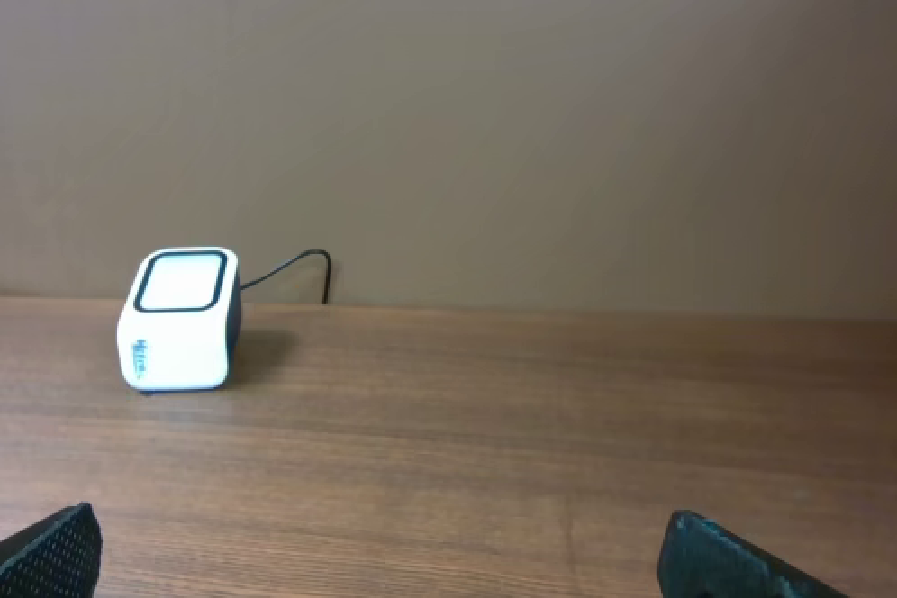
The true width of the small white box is 0.097 metres.
